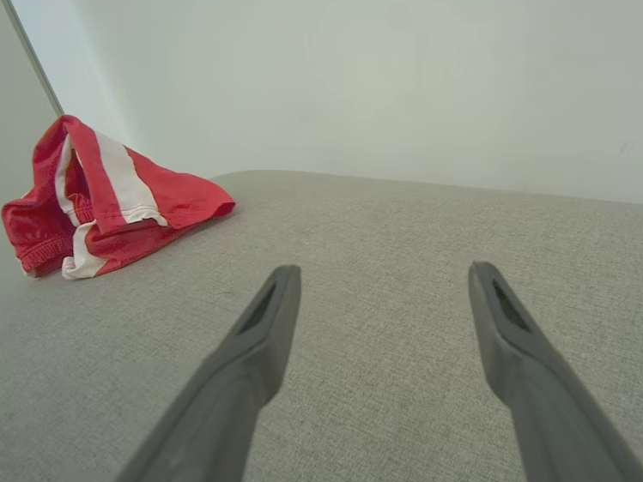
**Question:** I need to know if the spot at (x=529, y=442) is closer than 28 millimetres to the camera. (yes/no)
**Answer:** No

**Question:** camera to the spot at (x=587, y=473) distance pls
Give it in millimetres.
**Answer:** 55

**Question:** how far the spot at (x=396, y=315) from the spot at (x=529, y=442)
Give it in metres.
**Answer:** 0.188

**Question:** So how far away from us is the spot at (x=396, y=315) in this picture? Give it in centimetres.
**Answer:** 25.5

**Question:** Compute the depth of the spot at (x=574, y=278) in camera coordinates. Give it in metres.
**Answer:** 0.240

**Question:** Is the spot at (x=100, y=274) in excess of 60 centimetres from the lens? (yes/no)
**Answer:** No

